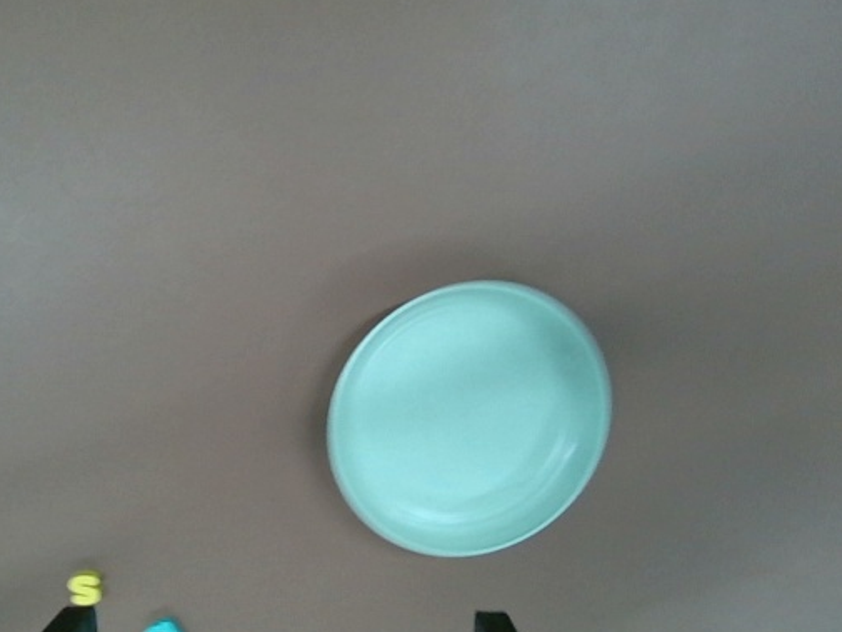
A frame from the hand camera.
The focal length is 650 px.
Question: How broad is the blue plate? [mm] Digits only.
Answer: 204

